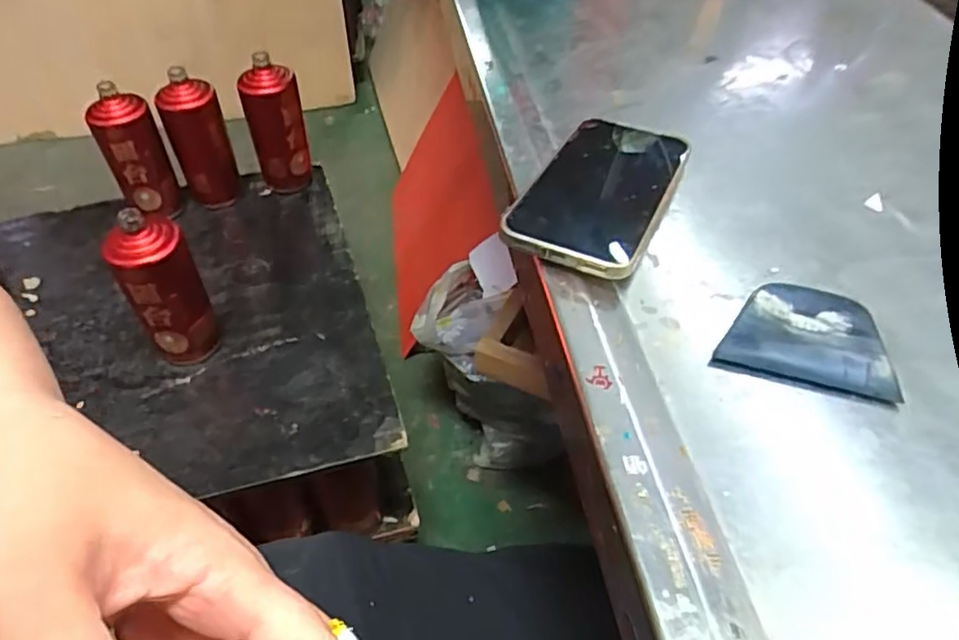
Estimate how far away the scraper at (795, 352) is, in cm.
30.9
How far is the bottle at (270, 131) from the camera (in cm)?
91.9
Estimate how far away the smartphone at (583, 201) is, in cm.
38.0
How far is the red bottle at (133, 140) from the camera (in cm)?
87.5
